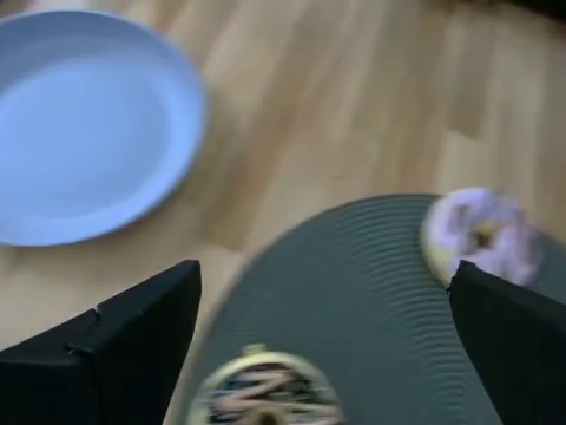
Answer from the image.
Which of the surface at (46,280) and the surface at (302,71) is at the greater distance from the camera?
the surface at (302,71)
Estimate depth: the surface at (98,223).
25.9cm
Is the surface at (435,320) nearer than 48cm to the camera or not?
yes
depth of the surface at (52,331)
6.6cm
